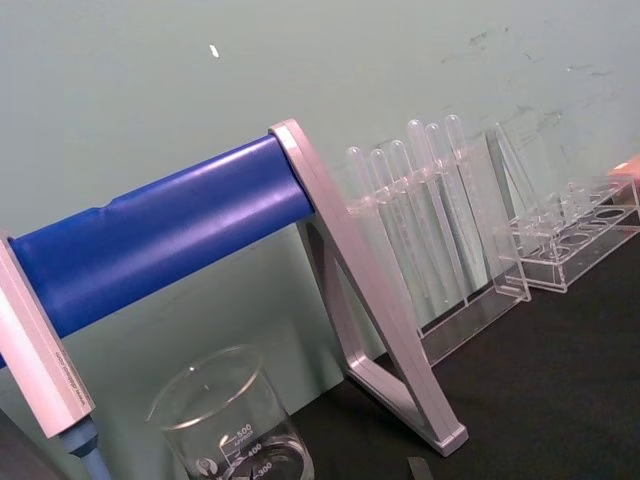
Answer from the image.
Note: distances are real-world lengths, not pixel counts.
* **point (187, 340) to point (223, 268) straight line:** 8.1 cm
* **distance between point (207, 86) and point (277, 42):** 9.6 cm
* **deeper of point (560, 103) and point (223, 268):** point (560, 103)
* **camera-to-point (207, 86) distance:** 40.4 cm
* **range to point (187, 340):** 40.2 cm
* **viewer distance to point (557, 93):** 60.7 cm
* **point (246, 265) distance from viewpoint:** 42.2 cm
